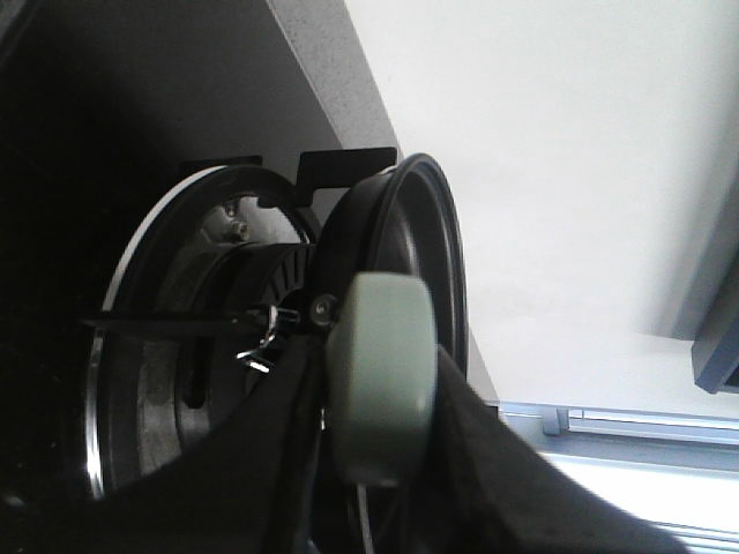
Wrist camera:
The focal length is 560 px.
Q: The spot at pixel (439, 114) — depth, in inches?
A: about 19.0in
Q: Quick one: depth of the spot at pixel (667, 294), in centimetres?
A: about 70.5cm
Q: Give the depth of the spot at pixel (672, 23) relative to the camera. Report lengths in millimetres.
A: about 373mm
